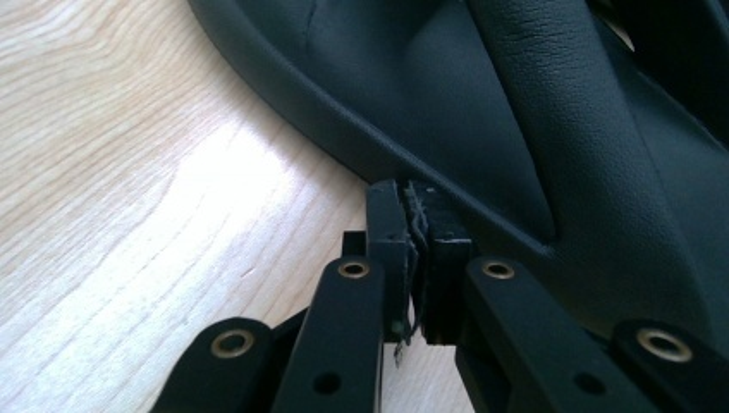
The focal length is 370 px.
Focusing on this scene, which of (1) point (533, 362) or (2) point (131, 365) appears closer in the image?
(1) point (533, 362)

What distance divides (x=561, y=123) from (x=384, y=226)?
4.2 centimetres

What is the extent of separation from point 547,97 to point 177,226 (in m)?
0.099

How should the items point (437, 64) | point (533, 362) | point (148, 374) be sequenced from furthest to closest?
point (437, 64) > point (148, 374) > point (533, 362)

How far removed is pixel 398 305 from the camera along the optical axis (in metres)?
0.078

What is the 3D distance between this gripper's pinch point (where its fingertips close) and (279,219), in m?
0.036

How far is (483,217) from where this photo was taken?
0.093 m

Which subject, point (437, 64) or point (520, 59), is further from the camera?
point (437, 64)

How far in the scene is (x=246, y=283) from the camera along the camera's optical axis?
10.6 centimetres

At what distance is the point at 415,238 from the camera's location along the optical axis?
0.082 metres

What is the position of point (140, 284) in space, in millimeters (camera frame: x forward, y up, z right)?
(99, -21, -60)

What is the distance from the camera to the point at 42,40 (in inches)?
4.32

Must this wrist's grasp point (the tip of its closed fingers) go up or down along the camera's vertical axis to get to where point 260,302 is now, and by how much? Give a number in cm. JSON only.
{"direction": "down", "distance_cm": 2.0}

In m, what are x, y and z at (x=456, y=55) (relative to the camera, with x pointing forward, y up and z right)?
(0.121, 0.049, 0.030)

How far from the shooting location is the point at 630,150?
7.4 cm

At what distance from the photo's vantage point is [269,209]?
0.114m

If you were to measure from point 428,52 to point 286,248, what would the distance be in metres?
0.076

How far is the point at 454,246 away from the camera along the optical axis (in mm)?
75

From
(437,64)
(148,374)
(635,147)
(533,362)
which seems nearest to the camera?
(533,362)

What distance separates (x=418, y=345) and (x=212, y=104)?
0.326ft

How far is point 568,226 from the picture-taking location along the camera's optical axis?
82 mm

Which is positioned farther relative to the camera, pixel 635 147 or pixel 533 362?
pixel 635 147

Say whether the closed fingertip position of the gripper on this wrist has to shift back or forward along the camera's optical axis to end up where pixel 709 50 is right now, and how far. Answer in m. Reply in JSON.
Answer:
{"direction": "forward", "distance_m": 0.061}

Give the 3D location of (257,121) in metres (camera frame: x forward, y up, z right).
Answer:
(0.120, 0.028, -0.035)

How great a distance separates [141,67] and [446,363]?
0.132 metres

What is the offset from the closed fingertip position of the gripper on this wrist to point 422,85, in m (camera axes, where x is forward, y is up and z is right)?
(0.001, 0.045, 0.008)
